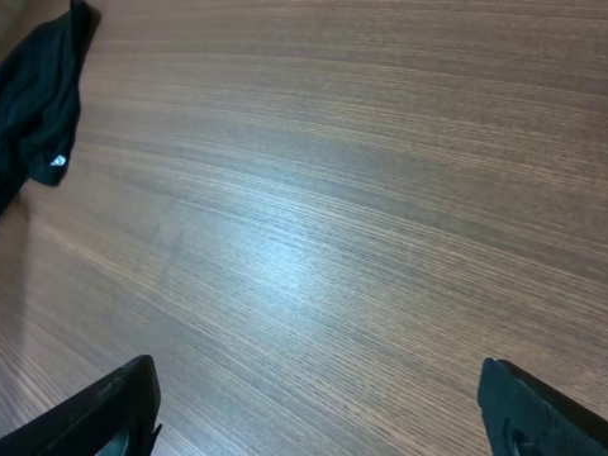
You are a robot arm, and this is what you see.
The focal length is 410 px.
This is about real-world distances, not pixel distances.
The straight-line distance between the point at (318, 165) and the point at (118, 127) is 11.9in.
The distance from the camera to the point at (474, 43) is 13.4in.
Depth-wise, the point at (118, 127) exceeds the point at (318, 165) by 6.3in.
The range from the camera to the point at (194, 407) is 13.6in.
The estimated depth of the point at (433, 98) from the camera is 13.4in.
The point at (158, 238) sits 16.9in from the camera.
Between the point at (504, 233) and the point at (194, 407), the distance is 11.1in.
